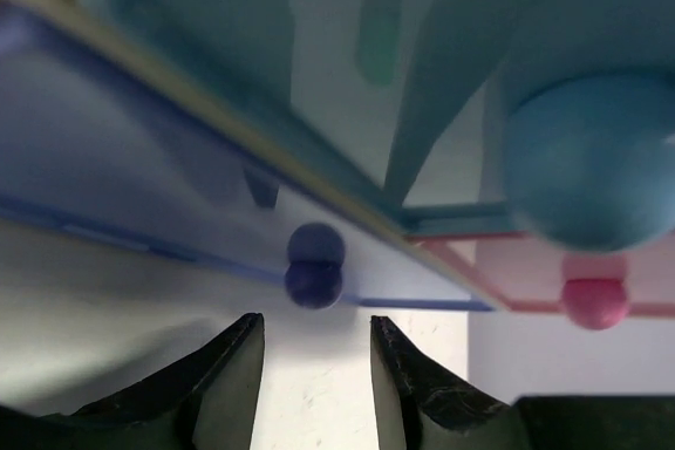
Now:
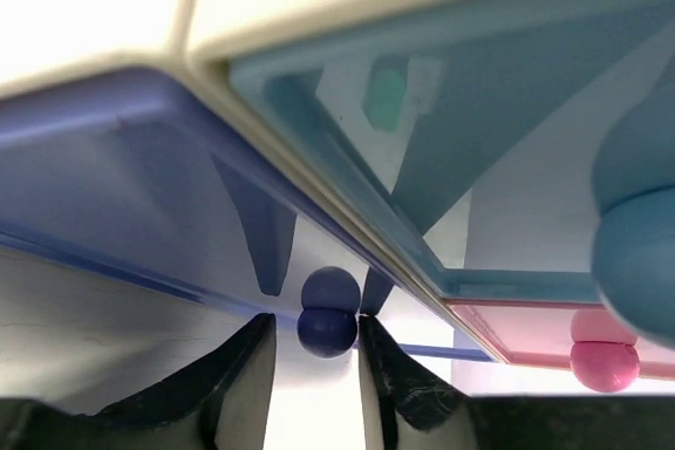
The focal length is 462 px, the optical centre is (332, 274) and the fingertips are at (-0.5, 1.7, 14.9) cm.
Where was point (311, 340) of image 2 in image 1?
[301, 297]
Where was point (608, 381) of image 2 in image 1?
[598, 320]
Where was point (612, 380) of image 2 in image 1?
[601, 318]
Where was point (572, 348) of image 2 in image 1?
[563, 288]
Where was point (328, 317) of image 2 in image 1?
[317, 274]
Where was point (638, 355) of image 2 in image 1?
[628, 292]
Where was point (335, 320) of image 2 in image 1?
[323, 276]
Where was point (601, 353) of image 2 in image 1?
[591, 291]
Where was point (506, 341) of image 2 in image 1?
[499, 289]
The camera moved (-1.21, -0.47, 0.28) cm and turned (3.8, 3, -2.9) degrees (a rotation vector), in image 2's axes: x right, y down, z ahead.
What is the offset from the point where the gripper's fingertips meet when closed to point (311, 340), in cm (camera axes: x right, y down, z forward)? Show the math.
Same point in image 1: (301, 297)
Lens distortion: small
Without the rotation = (301, 297) rotated by (-3.8, -3, 2.9) degrees = (274, 326)
Shift in x = 274 - 311 = -37 px
Pixels from centre = 274 - 332 = -58 px
Depth = (focal length * move right - pixels from centre * move ahead) / shift = (462 * (-1.21) - (-58) * 0.28) / (-37) = (-559.02 - (-16.24)) / (-37) = -542.78 / (-37) = 14.7 cm
Right of the camera = (x - centre x) * depth / focal length = (311 - 332) * 14.7 / 462 = -0.7 cm
Down from the camera = (y - centre y) * depth / focal length = (340 - 274) * 14.7 / 462 = 2.1 cm
Offset = (right, down, depth) - fingertips = (-0.7, 2.1, 14.7) - (-0.5, 1.7, 14.9) = (-0.2, 0.4, -0.2) cm
Would closing now pinch that exact spot? yes
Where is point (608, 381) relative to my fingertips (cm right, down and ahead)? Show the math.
Same point in image 1: (598, 320)
Lens distortion: small
Without the rotation = (598, 320) rotated by (-3.8, -3, 2.9) degrees = (566, 362)
Shift in x = 566 - 608 = -42 px
Pixels from centre = 566 - 332 = 234 px
Depth = (focal length * move right - pixels from centre * move ahead) / shift = (462 * (-1.21) - 234 * 0.28) / (-42) = (-559.02 - 65.52) / (-42) = -624.54 / (-42) = 14.9 cm
Right of the camera = (x - centre x) * depth / focal length = (608 - 332) * 14.9 / 462 = 8.9 cm
Down from the camera = (y - centre y) * depth / focal length = (381 - 274) * 14.9 / 462 = 3.5 cm
Offset = (right, down, depth) - fingertips = (8.9, 3.5, 14.9) - (-0.5, 1.7, 14.9) = (9.4, 1.8, 0.0) cm
Would closing now pinch that exact spot? no
